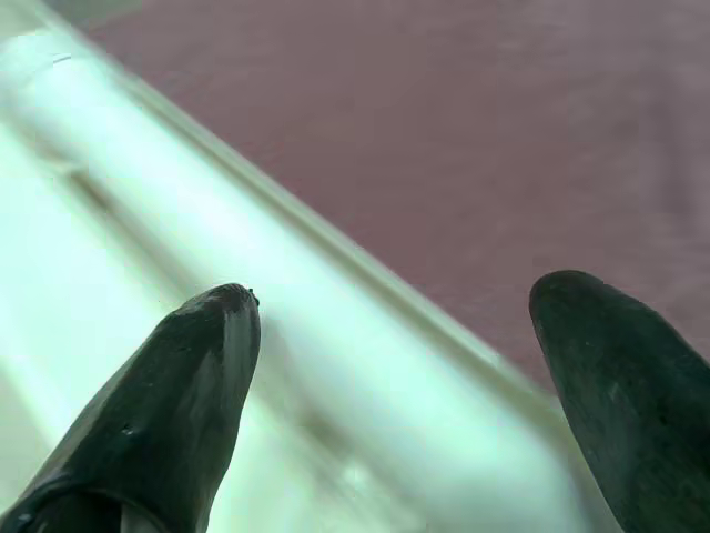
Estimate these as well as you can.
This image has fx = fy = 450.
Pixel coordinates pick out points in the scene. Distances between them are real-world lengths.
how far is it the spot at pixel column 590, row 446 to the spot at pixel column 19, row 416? 0.243 m
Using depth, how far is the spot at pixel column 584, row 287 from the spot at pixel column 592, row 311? 0.009 m
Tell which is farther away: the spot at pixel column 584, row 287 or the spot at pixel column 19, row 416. The spot at pixel column 19, row 416
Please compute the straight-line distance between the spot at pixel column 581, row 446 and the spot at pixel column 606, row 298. 0.027 m
